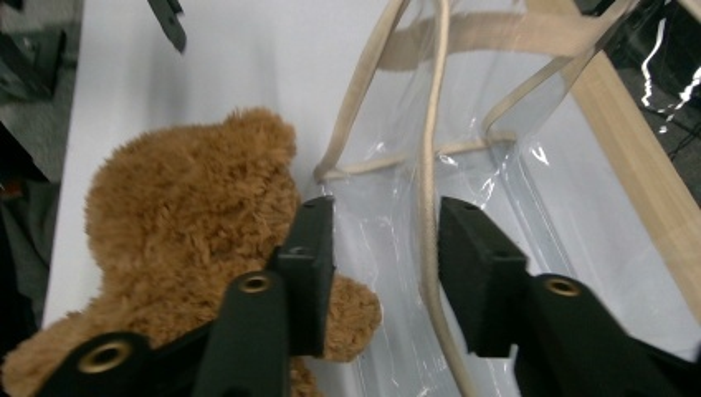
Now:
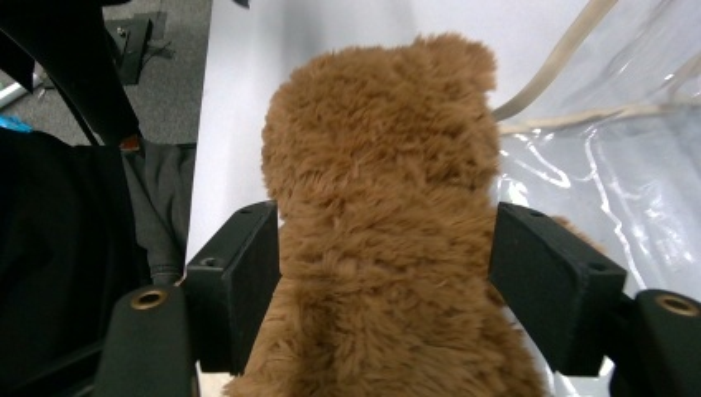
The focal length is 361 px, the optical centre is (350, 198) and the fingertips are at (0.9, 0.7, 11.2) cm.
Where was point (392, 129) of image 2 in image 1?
[174, 216]
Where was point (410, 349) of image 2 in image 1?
out of view
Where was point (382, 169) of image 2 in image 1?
[169, 249]
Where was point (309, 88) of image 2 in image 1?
[112, 177]
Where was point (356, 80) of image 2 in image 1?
[151, 169]
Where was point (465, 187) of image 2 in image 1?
[244, 257]
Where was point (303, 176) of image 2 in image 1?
[106, 257]
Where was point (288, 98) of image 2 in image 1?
[96, 185]
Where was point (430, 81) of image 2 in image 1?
[222, 163]
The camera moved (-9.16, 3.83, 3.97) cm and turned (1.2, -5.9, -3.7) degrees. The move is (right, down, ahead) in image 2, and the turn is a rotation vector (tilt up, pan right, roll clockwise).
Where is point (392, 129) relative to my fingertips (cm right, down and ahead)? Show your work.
In image 1: (174, 216)
Lens distortion: small
With the camera's turn undone = (174, 216) rotated by (-1.2, 5.9, 3.7) degrees = (217, 213)
Parallax in x = 217 - 392 = -175 px
Pixels from centre = 217 - 350 = -133 px
Depth = (focal length * move right - pixels from centre * move ahead) / parallax = (361 * (-9.16) - (-133) * 3.97) / (-175) = (-3306.76 - (-528.01)) / (-175) = -2778.75 / (-175) = 15.9 cm
Right of the camera = (x - centre x) * depth / focal length = (392 - 350) * 15.9 / 361 = 1.8 cm
Down from the camera = (y - centre y) * depth / focal length = (129 - 198) * 15.9 / 361 = -3.0 cm
From the fingertips = (right, down, depth) - fingertips = (1.8, -3.0, 15.9) - (0.9, 0.7, 11.2) = (0.9, -3.7, 4.7) cm
Would the fingertips close on that exact spot? no
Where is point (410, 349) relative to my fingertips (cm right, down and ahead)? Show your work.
In image 1: out of view, so can't triangulate
Depth by eye ~ 11.9 cm
Right of the camera = (x - centre x) * depth / focal length = (410 - 350) * 11.9 / 361 = 2.0 cm
Down from the camera = (y - centre y) * depth / focal length = (349 - 198) * 11.9 / 361 = 5.0 cm
From the fingertips = (right, down, depth) - fingertips = (2.0, 5.0, 11.9) - (0.9, 0.7, 11.2) = (1.1, 4.3, 0.7) cm
Would the fingertips close on that exact spot? no
